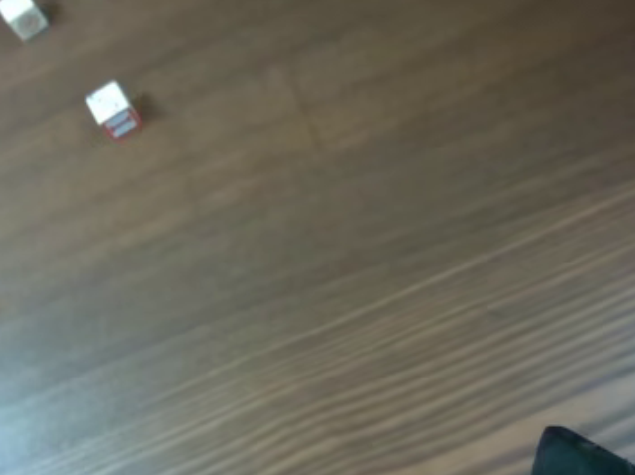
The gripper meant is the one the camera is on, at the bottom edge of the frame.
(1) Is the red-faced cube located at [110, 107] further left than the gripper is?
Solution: yep
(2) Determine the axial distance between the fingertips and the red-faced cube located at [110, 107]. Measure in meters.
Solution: 0.404 metres
